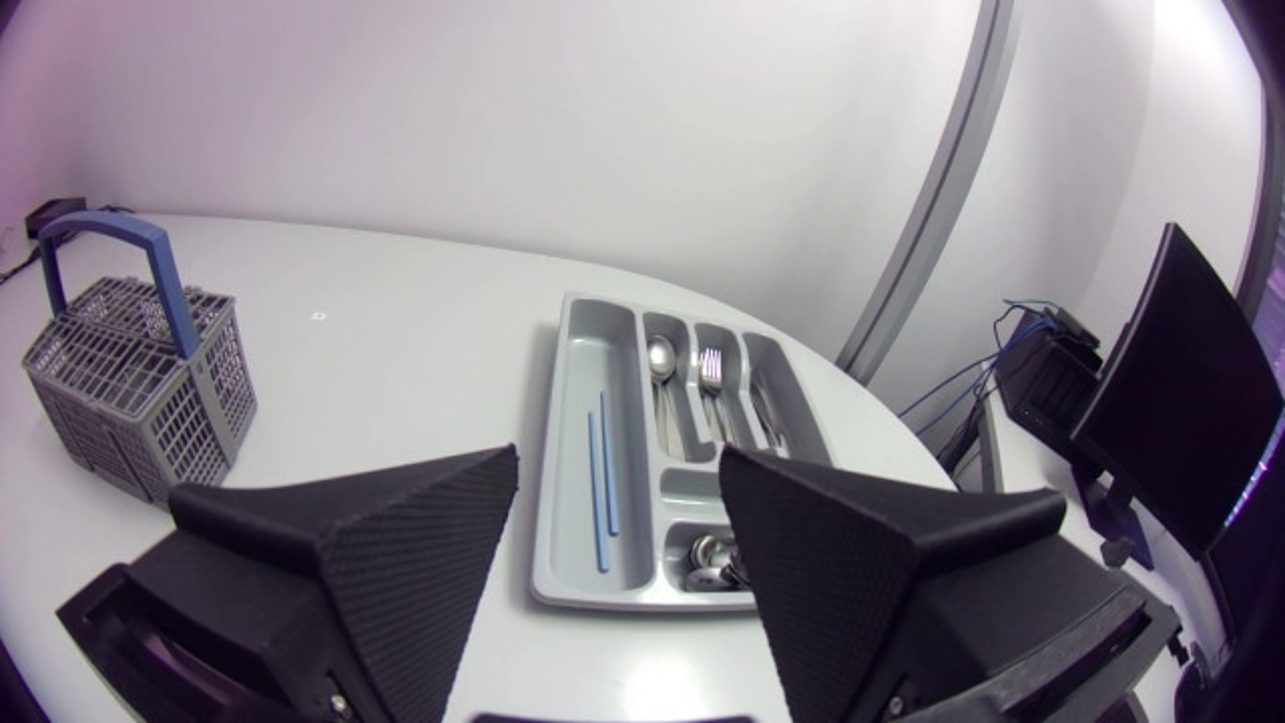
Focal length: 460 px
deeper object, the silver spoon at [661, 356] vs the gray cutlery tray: the silver spoon
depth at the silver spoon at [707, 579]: 30.5cm
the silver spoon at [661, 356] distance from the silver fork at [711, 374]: 6.5cm
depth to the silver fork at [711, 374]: 54.1cm
